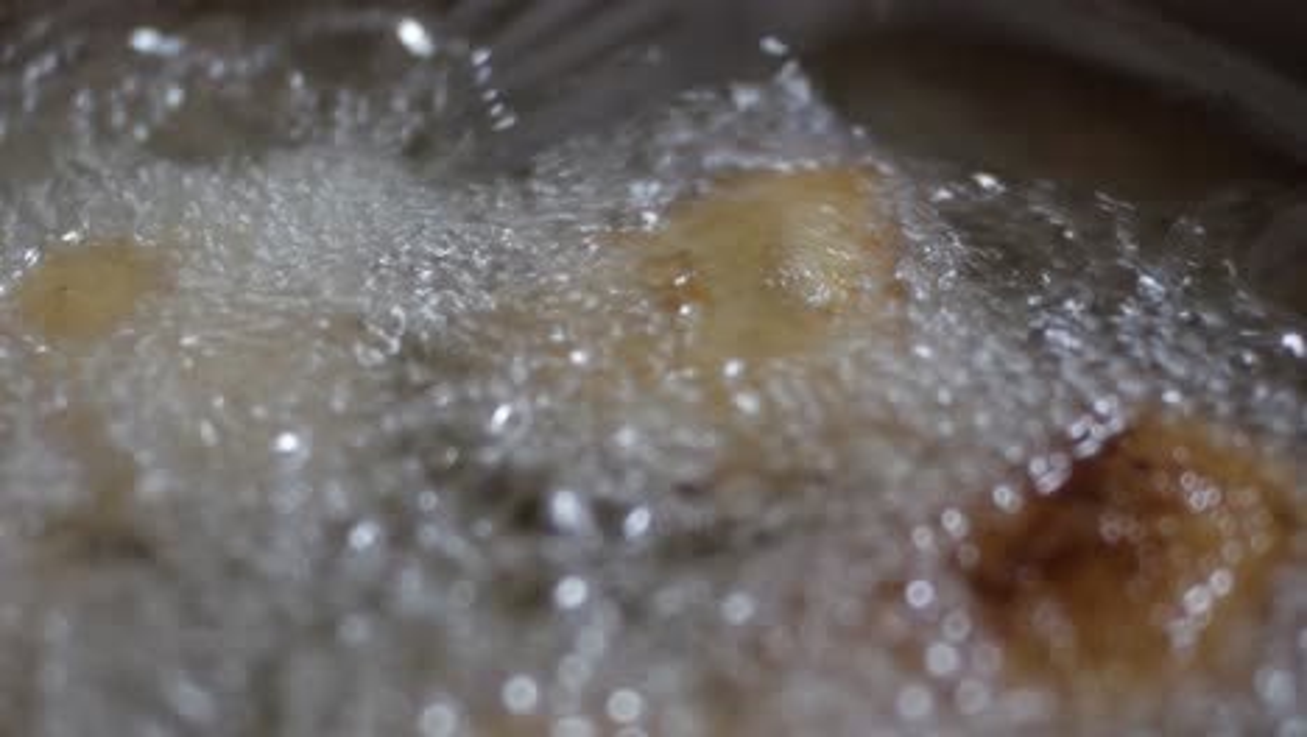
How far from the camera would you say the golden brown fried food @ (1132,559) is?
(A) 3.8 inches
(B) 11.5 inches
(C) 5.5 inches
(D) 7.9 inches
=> B
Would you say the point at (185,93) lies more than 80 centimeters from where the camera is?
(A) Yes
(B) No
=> B
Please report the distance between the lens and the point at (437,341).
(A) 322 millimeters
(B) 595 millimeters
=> A
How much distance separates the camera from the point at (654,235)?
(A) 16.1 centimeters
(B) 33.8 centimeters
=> B
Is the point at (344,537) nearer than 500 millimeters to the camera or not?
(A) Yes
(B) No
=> A
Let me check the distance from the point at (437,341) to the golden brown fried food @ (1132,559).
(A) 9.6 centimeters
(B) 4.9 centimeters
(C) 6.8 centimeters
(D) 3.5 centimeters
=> A
